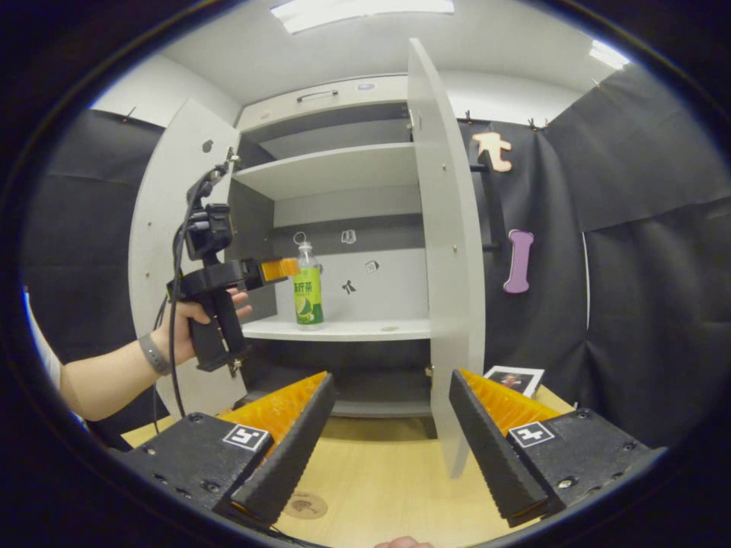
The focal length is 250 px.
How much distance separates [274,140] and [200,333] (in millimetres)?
652

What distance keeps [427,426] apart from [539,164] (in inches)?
48.44

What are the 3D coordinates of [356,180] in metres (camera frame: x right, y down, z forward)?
(-0.029, -0.308, 0.664)

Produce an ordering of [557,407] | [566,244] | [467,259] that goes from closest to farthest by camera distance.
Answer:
1. [467,259]
2. [557,407]
3. [566,244]

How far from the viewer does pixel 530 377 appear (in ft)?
1.673

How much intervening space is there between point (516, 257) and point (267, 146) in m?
1.002

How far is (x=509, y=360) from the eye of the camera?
33.70 inches

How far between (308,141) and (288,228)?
1.099 feet

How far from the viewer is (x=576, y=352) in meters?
0.728

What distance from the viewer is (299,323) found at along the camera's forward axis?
56.1 centimetres

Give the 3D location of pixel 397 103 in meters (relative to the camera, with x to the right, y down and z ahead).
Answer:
(0.064, -0.469, 0.448)

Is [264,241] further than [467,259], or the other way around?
[264,241]

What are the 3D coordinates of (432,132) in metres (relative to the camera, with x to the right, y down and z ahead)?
(0.079, -0.202, 0.250)

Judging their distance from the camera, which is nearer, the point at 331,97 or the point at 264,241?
the point at 331,97

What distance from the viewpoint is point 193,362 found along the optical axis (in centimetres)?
38.7

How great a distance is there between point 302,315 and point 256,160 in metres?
0.538

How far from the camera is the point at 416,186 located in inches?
27.74

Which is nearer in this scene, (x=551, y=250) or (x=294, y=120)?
(x=294, y=120)

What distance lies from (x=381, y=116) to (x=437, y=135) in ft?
1.338

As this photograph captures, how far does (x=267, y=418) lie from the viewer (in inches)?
3.46

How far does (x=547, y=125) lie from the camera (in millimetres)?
714

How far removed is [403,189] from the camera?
714mm

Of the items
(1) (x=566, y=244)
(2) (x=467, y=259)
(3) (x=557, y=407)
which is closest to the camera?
(2) (x=467, y=259)
